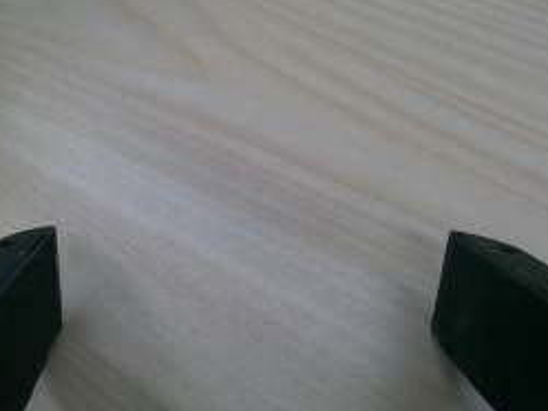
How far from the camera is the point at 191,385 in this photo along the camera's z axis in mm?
95

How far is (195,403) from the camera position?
0.308ft

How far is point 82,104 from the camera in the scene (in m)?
0.127

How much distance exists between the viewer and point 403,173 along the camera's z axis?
12.9 cm

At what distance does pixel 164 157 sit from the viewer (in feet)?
0.399

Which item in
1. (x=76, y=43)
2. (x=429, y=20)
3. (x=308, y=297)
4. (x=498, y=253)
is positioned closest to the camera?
(x=498, y=253)

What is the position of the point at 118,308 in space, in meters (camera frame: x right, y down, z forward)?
(-0.034, 0.023, 0.101)

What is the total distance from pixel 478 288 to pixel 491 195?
0.050 metres

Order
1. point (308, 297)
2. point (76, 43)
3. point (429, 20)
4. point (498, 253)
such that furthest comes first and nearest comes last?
point (429, 20) > point (76, 43) > point (308, 297) > point (498, 253)

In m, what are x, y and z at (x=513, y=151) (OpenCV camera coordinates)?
(0.062, -0.014, 0.137)

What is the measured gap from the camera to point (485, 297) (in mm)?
84

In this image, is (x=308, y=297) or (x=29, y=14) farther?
(x=29, y=14)

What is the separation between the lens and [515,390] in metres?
0.078

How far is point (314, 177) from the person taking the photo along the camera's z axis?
0.125m

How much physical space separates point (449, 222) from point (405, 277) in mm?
20

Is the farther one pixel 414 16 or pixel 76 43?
pixel 414 16

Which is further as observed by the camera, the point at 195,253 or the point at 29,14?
the point at 29,14

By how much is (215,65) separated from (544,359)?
4.20 inches

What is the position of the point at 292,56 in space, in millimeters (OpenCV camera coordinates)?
(5, -44, 145)

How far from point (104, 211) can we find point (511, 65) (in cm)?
12.4

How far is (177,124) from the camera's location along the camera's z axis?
127 millimetres

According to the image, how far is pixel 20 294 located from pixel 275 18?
0.117 meters
